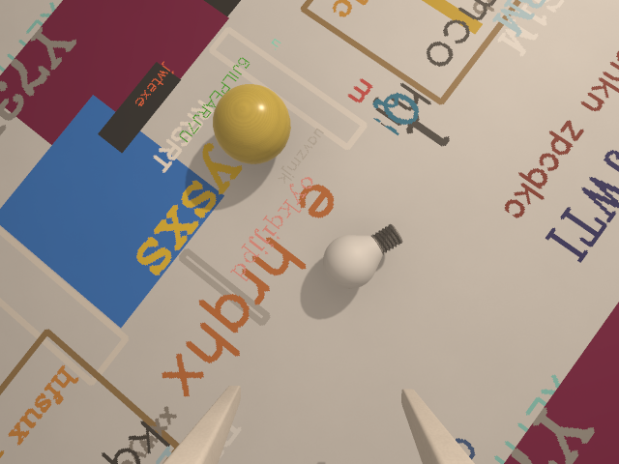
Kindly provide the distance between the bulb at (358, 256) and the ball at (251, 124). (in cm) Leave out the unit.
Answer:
8
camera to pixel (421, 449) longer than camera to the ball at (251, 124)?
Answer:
no
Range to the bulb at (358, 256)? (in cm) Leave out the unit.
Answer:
17
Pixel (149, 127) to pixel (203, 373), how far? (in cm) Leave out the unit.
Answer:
14
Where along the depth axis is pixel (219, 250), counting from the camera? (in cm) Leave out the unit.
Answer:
21
